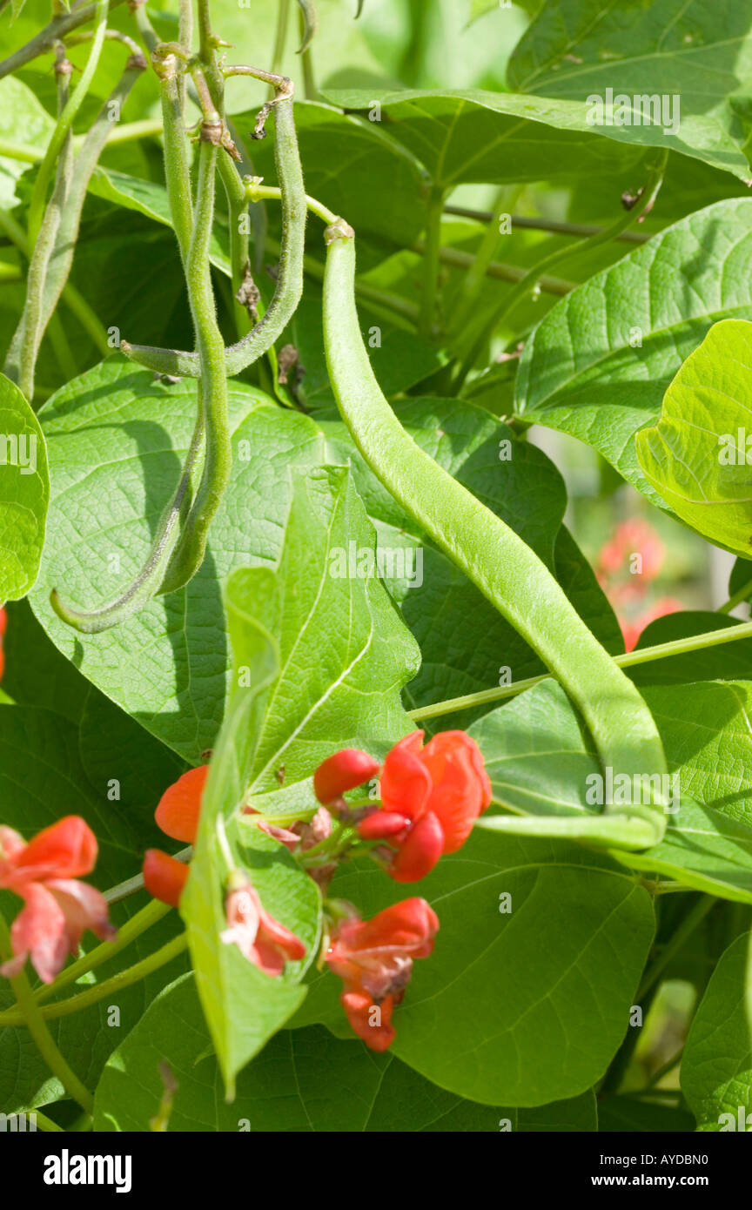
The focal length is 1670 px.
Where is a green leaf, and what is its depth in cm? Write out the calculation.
Pixel: (288, 739)
Opposite edges: (230, 1088), (345, 473)
Apparent span = sqrt((345 - 230)^2 + (1088 - 473)^2) = 626 px
Physical span: about 15.5 cm
Depth = focal length * physical span / apparent span = 1670 * 15.5 / 626 = 41.3 cm
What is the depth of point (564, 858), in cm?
45.0
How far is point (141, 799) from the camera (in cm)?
52.9
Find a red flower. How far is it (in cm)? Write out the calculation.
Pixel: (428, 800)
Opposite edges: (393, 877), (460, 731)
Apparent span = sqrt((460 - 393)^2 + (877 - 731)^2) = 161 px
Physical span: about 3.8 cm
Depth = focal length * physical span / apparent span = 1670 * 3.8 / 161 = 39.4 cm
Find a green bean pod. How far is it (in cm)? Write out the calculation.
Pixel: (488, 558)
Opposite edges: (329, 229), (662, 829)
Apparent span = sqrt((662 - 329)^2 + (829 - 229)^2) = 686 px
Physical span: about 18.0 cm
Depth = focal length * physical span / apparent span = 1670 * 18.0 / 686 = 43.8 cm
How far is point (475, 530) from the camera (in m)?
0.441
